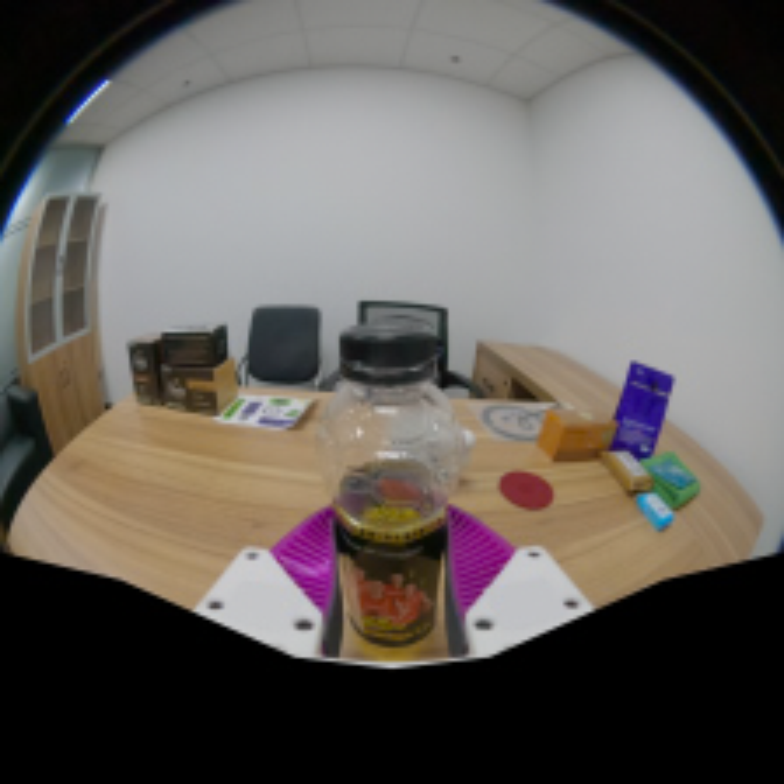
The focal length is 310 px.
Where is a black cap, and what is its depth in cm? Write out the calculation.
Position in the image: (379, 351)
Opposite edges: (341, 353), (435, 353)
Size in pixels = 435 − 341 = 94 px
Real size ≈ 3.1 cm
Depth = focal length × real size ÷ size in pixels = 310 × 3.1 ÷ 94 = 10.2 cm
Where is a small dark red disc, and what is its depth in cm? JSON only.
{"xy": [530, 491], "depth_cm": 40.6}
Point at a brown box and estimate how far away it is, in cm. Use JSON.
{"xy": [565, 435], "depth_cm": 46.3}
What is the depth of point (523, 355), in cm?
127.3
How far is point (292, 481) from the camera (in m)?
0.40
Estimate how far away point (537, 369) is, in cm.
107.7
